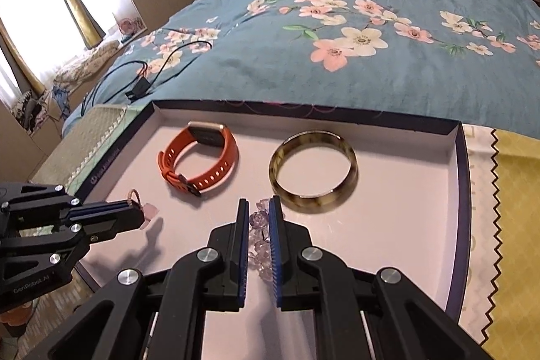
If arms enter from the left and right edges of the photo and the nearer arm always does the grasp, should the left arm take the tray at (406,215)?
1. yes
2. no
2. no
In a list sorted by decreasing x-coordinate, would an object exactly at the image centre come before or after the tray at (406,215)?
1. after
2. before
1. after
